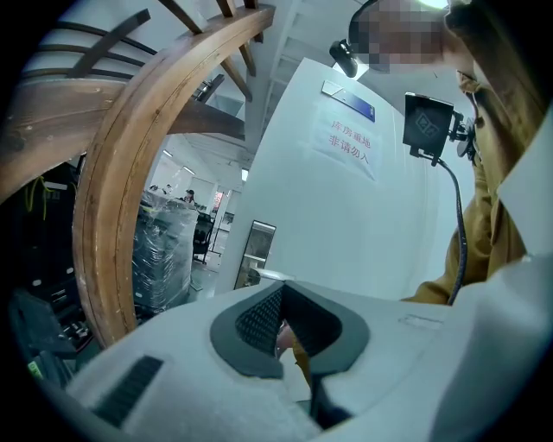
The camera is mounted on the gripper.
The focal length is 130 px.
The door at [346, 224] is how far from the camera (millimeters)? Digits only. 412
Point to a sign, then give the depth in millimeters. [349, 143], 412 millimeters
